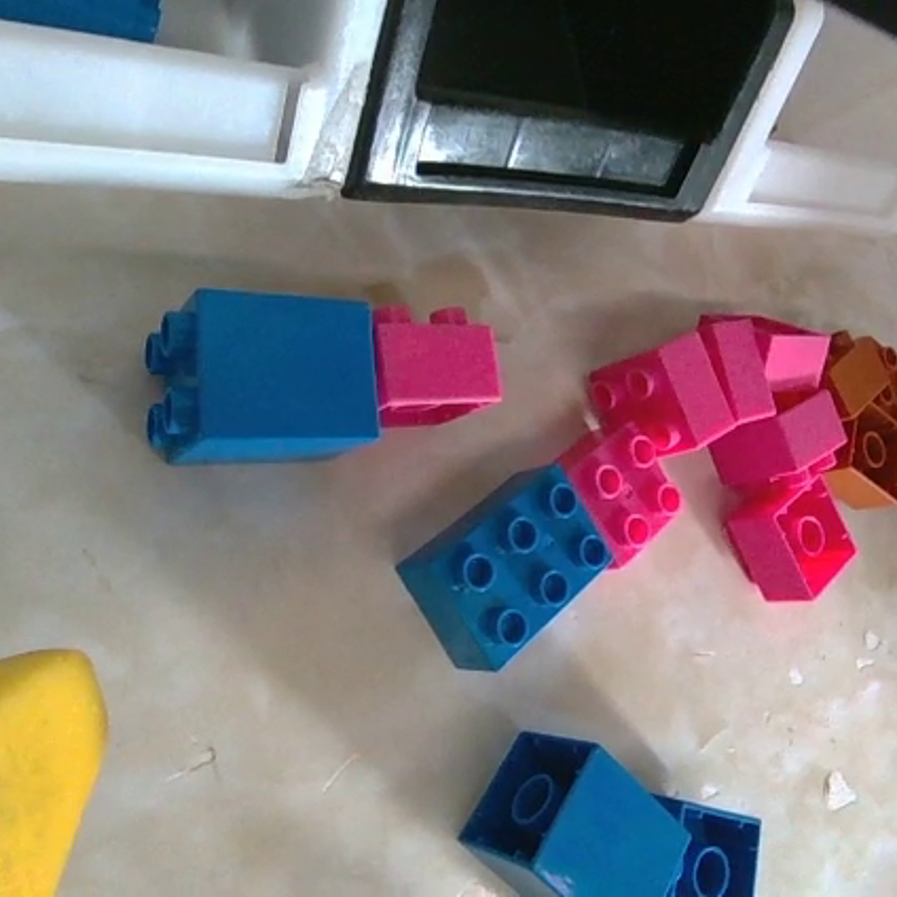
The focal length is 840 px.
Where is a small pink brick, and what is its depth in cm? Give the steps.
Pixel: (769, 451)
Edge pixels: (720, 474), (841, 423)
Span in the image = sqrt((841 - 720)^2 + (474 - 423)^2) = 131 px
Actual span: about 4.3 cm
Distance = focal length * actual span / span in the image = 840 * 4.3 / 131 = 27.6 cm
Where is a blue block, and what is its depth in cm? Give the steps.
Pixel: (271, 373)
Edge pixels: (164, 377), (373, 371)
Span in the image = sqrt((373 - 164)^2 + (377 - 371)^2) = 209 px
Actual span: about 4.5 cm
Distance = focal length * actual span / span in the image = 840 * 4.5 / 209 = 18.1 cm
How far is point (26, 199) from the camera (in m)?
0.182
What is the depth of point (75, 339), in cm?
18.1
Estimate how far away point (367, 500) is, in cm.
21.1
